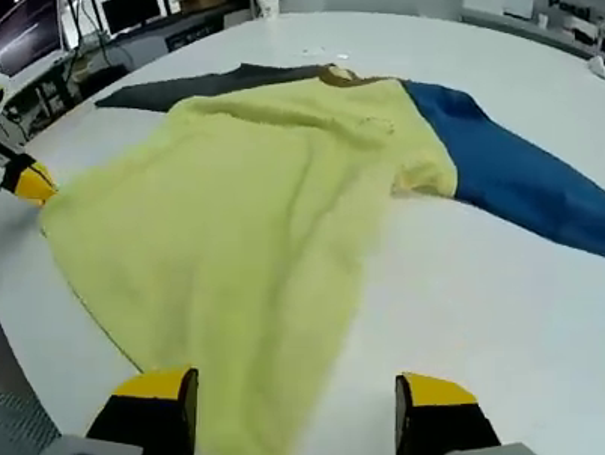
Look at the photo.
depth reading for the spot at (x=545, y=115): 30.4 centimeters.
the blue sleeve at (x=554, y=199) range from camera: 18.6 centimeters.
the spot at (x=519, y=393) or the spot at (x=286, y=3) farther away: The spot at (x=286, y=3).
